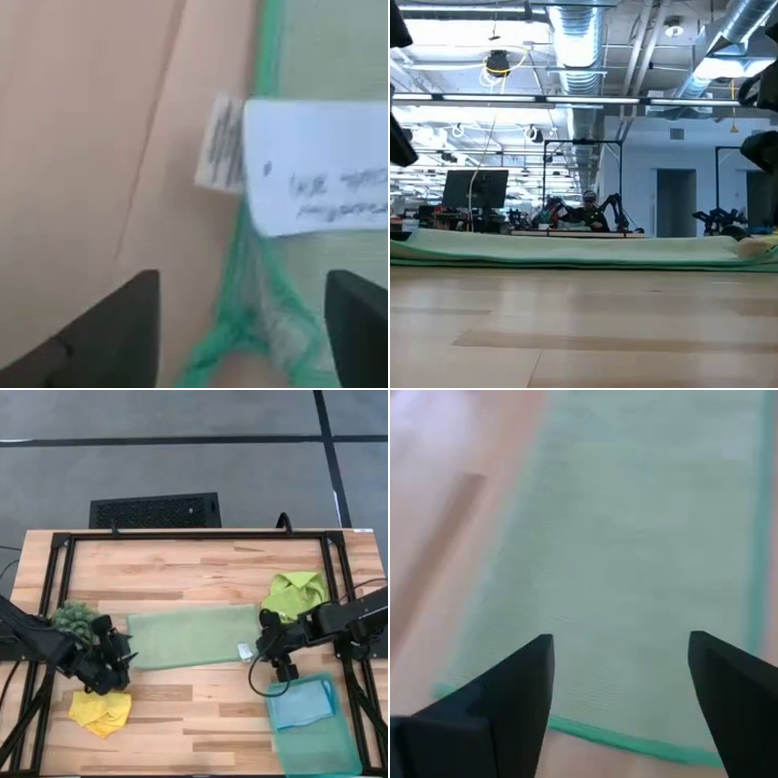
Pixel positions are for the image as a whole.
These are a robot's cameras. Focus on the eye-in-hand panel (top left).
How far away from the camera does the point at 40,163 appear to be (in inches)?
5.98

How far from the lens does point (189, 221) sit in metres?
0.152

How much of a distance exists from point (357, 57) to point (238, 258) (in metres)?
0.074

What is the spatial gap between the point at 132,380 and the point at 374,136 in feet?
0.353

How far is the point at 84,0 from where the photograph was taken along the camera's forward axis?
0.530ft

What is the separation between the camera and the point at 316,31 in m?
0.165

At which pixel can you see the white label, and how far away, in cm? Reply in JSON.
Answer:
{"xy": [329, 163], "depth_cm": 15.4}

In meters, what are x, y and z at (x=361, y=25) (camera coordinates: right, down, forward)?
(0.053, -0.054, 0.166)

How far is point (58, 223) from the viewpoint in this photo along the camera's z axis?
5.88 inches

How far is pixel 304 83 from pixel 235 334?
0.078 m

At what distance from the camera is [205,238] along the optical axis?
0.151 meters

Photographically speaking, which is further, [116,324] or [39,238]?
[39,238]

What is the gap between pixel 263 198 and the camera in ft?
0.488

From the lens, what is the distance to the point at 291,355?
0.146 meters

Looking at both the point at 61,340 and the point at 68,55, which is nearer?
the point at 61,340

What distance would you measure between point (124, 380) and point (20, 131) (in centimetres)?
9.7

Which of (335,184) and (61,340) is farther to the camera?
(335,184)

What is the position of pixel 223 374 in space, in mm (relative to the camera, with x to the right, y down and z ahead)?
(8, 50, 145)
